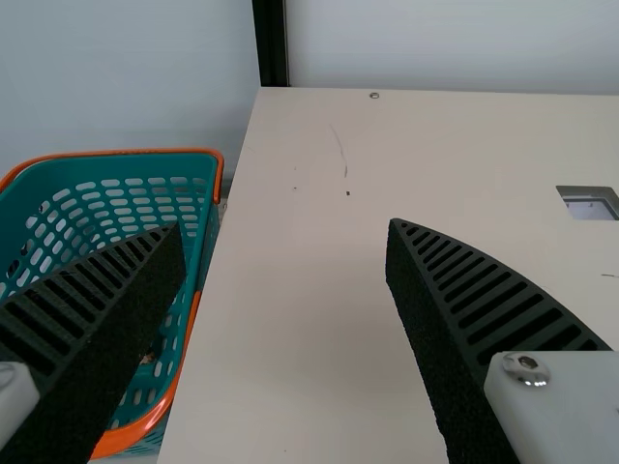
Could you check which is nearer to the camera, pixel x=69, y=96 or pixel x=153, y=301?
[A] pixel x=69, y=96
[B] pixel x=153, y=301
=> B
Could you check which is nearer to the camera, pixel x=327, y=212 or pixel x=21, y=66?
[A] pixel x=21, y=66
[B] pixel x=327, y=212
=> B
Could you check which is nearer to the camera, pixel x=280, y=84 or pixel x=216, y=318?
[A] pixel x=280, y=84
[B] pixel x=216, y=318
=> B
How much is the distance from pixel x=90, y=173 to pixel x=280, y=84?
[A] 13.9 cm
[B] 30.4 cm
[C] 66.7 cm
=> B
